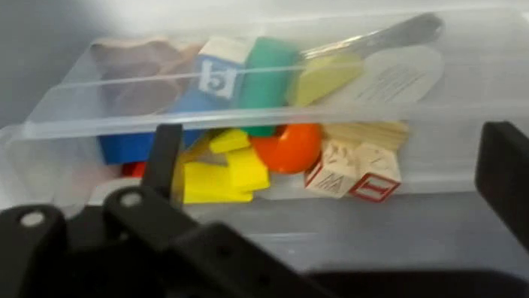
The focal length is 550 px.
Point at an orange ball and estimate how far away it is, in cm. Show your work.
Pixel: (286, 151)
Opposite edges: (260, 159), (322, 138)
Apparent size = sqrt((322 - 260)**2 + (159 - 138)**2) = 65 px
Real size ~ 4.6 cm
Distance = focal length * real size / apparent size = 550 * 4.6 / 65 = 38.9 cm
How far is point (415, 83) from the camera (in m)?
0.394
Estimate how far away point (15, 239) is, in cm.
10.0
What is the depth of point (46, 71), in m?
0.419
